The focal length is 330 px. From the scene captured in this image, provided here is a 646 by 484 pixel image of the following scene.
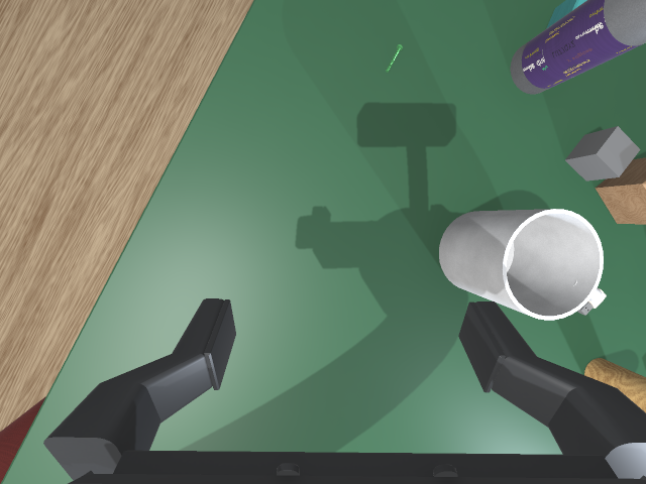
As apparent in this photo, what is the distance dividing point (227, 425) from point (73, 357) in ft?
0.49

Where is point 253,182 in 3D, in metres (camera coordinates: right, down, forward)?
(-0.062, -0.054, 0.294)

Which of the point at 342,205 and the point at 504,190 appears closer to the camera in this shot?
the point at 342,205

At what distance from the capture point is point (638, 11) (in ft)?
0.69

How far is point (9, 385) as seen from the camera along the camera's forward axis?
1.15 m

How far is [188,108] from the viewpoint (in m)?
1.16

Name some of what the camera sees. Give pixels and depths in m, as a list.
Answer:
- cylinder (619, 379): 0.322 m
- bottle (579, 43): 0.249 m
- block (603, 154): 0.301 m
- mug (536, 260): 0.300 m
- plug (591, 305): 0.340 m
- bolt (394, 57): 0.298 m

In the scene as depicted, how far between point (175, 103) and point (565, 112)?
3.876 feet

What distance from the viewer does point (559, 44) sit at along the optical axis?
0.864 feet

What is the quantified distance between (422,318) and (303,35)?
0.940ft

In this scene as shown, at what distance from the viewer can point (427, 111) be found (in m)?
0.31

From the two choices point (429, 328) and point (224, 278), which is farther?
point (429, 328)

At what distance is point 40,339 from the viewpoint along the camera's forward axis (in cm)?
115.5

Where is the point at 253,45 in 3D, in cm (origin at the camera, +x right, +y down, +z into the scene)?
(-6.0, -17.1, 28.5)

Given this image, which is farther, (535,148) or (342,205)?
(535,148)

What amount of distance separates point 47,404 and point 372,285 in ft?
1.01

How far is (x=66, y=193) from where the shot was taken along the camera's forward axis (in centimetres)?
113.0

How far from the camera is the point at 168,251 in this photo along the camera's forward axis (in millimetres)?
289
